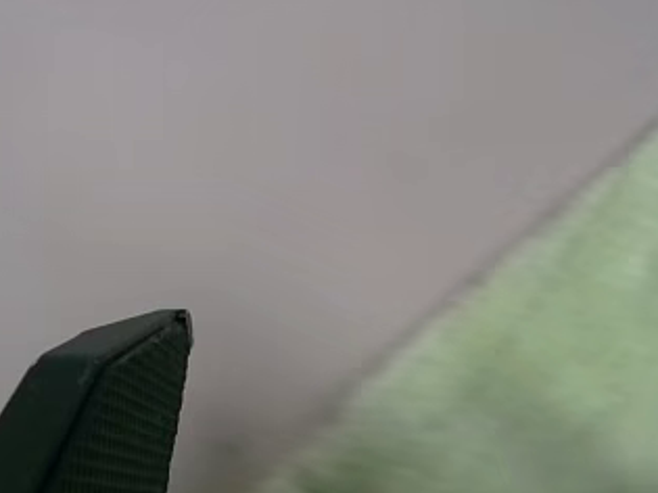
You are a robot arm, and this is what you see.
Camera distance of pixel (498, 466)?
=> roughly 150 mm
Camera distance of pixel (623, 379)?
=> roughly 168 mm
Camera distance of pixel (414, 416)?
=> roughly 156 mm
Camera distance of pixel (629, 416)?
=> roughly 160 mm
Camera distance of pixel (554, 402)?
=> roughly 162 mm
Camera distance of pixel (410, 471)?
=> roughly 147 mm
